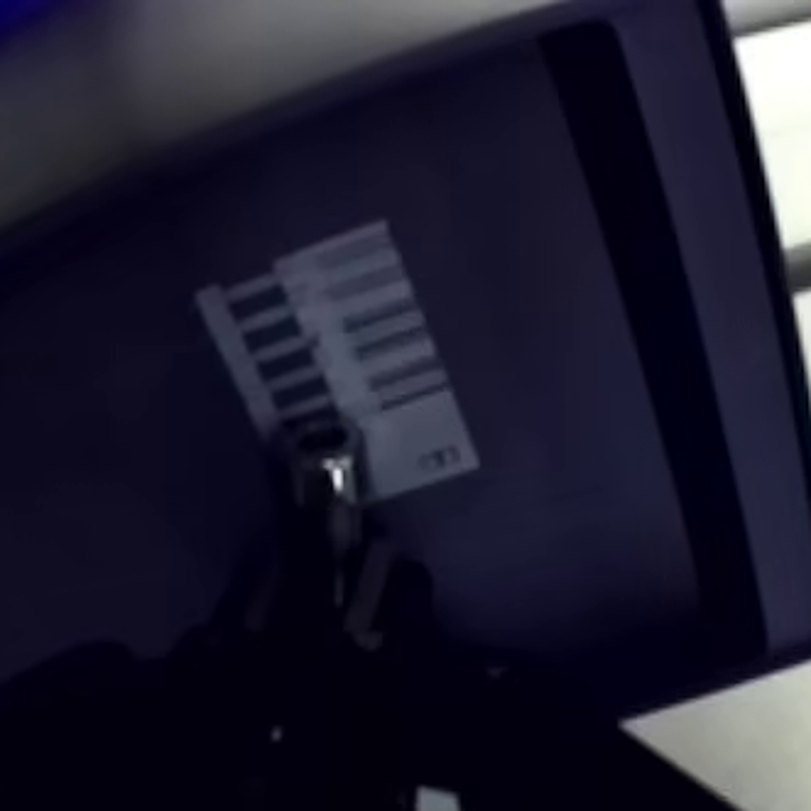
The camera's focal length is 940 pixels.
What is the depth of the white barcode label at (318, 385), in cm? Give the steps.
Physical size ≈ 3.5 cm
Edge pixels: (251, 412), (431, 342)
Size in the image = √((431 − 251)² + (412 − 342)²) = 193 px
Depth = focal length × physical size / size in the image = 940 × 3.5 / 193 = 17.0 cm
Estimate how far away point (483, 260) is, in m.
0.155
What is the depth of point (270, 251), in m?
0.151
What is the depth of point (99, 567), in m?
0.180
